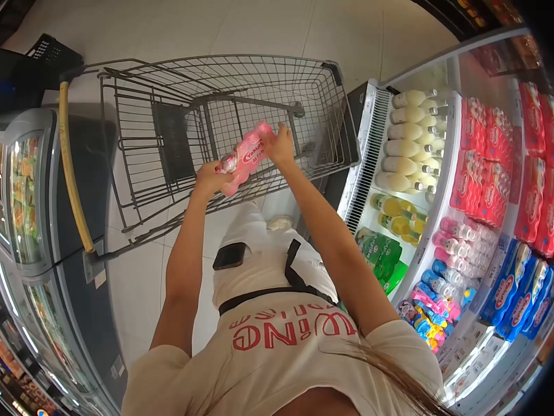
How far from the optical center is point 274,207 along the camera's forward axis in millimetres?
1308

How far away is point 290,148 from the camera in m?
0.498

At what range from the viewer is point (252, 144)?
0.535 metres

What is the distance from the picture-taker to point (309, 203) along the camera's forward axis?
42.1 cm

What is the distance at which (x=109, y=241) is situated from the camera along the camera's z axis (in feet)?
4.019

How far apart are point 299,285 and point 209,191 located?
0.266 meters

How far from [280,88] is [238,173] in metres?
0.488

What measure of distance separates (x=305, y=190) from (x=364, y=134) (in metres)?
0.632

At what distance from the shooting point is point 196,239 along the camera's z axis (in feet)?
1.318

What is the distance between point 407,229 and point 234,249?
696mm

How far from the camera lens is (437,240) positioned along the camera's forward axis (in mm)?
594

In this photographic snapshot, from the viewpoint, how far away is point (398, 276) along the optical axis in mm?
829

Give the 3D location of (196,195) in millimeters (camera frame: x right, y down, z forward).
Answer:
(-162, -25, 411)

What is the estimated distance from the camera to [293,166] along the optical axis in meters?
0.467

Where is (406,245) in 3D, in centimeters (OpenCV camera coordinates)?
(65.9, 18.7, 92.2)

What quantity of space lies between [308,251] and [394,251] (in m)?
0.495

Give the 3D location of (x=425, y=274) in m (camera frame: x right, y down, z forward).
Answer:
(0.570, 0.248, 0.638)
